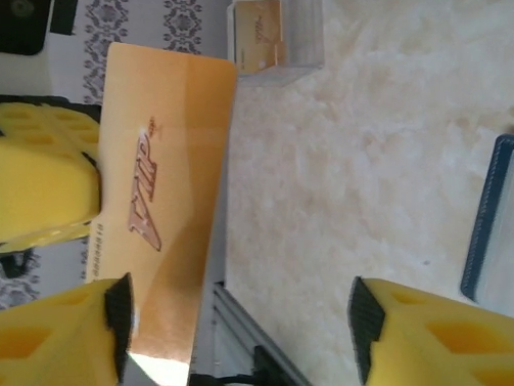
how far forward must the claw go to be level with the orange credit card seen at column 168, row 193 Roughly 1.8 centimeters.
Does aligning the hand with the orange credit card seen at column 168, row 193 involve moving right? No
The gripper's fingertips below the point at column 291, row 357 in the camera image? No.
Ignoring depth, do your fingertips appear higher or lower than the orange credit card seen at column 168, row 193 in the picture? Lower.
